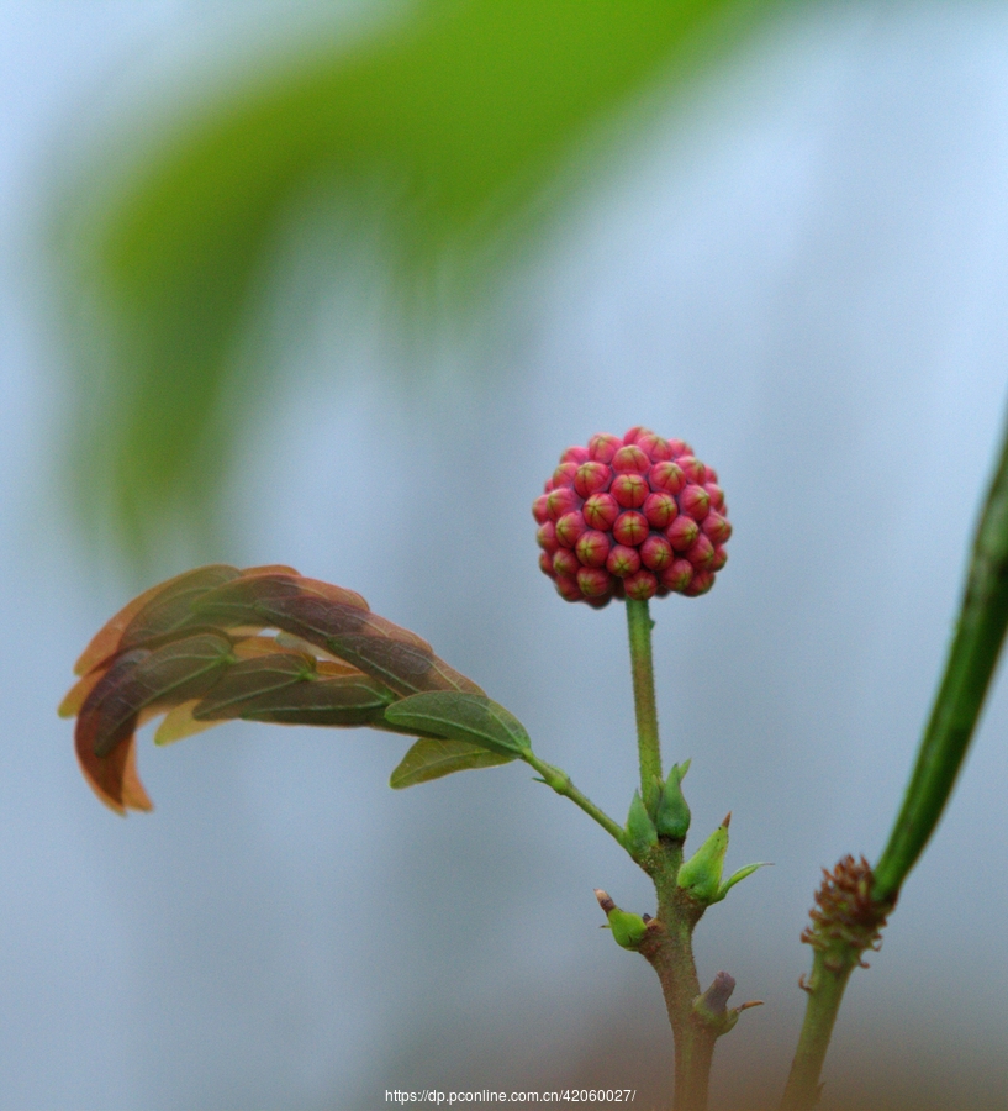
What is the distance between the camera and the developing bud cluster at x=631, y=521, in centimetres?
About 12.4 centimetres

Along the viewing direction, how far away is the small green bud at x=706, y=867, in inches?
About 4.5 inches

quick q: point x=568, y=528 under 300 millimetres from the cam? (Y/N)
Y

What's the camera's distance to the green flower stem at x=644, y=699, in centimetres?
About 11.9 centimetres

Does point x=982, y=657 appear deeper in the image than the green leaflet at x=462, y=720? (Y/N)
N

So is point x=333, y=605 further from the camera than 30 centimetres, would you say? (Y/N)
N

